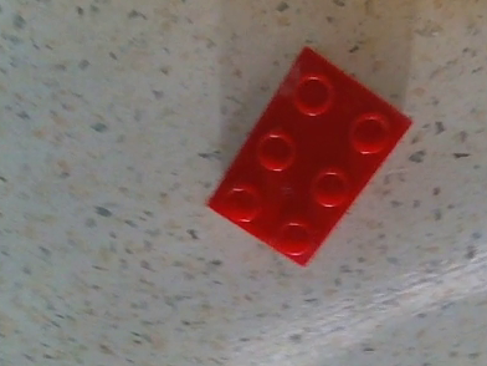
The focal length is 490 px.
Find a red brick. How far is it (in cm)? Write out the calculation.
Pixel: (308, 156)
Edge pixels: (256, 237), (359, 82)
Size in pixels = √((359 - 256)² + (237 - 82)²) = 186 px
True size ≈ 4.7 cm
Distance from the camera = focal length · true size / size in pixels = 490 · 4.7 / 186 = 12.4 cm
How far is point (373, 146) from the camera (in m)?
0.116
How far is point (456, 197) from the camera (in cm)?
14.1
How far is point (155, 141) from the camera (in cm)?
14.4
